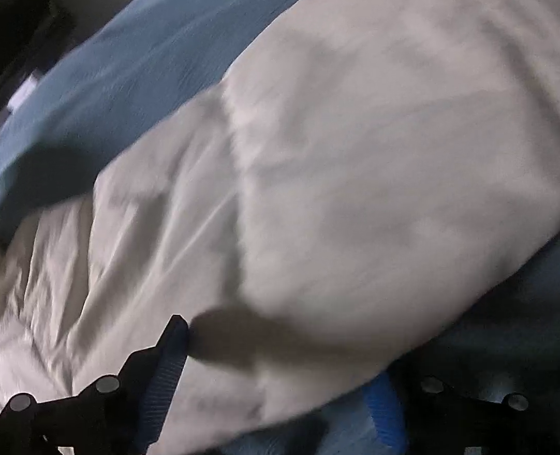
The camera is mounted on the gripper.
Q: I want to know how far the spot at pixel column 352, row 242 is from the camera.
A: About 9.5 cm.
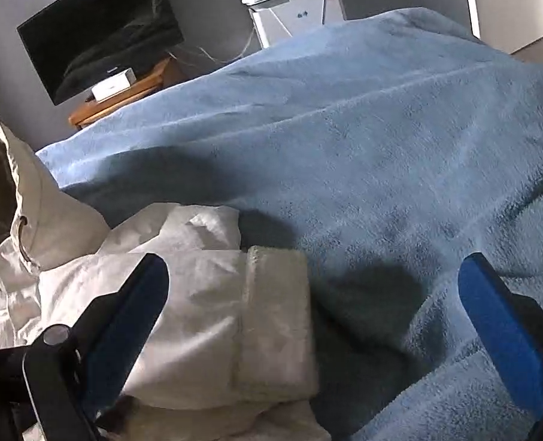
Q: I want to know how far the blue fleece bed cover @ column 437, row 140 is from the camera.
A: About 31.0 cm.
